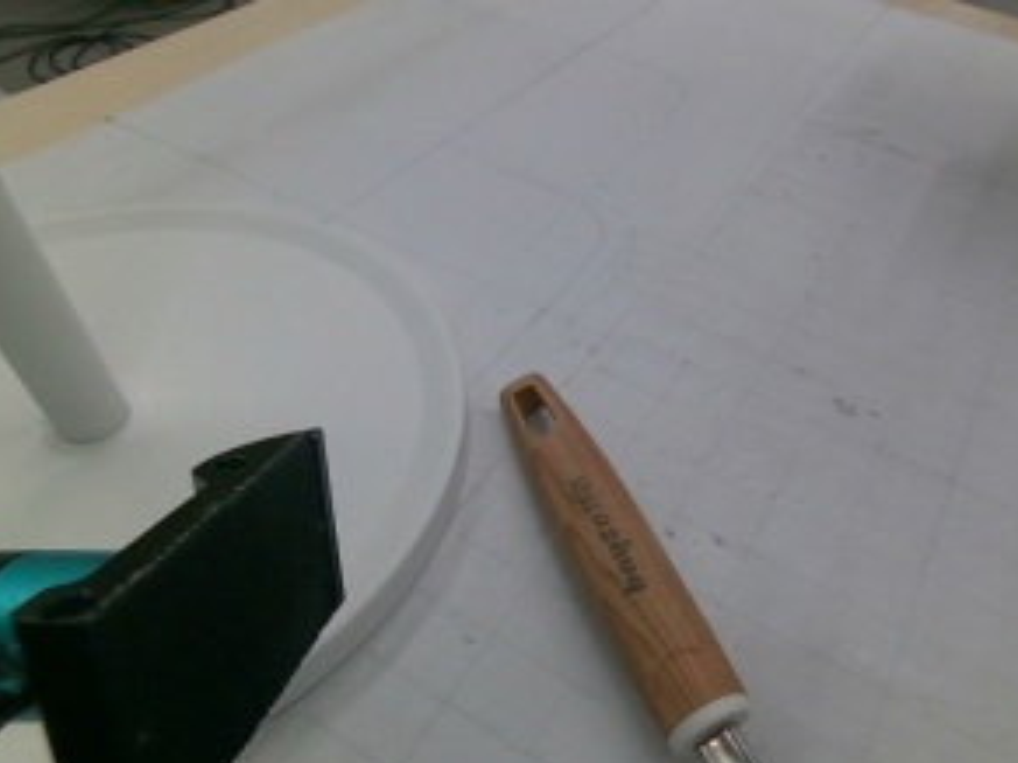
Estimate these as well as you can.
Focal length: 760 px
| the handle near <669, 652> range from camera | 6.8 inches |
| the handle near <669, 652> span across | 0.8 inches |
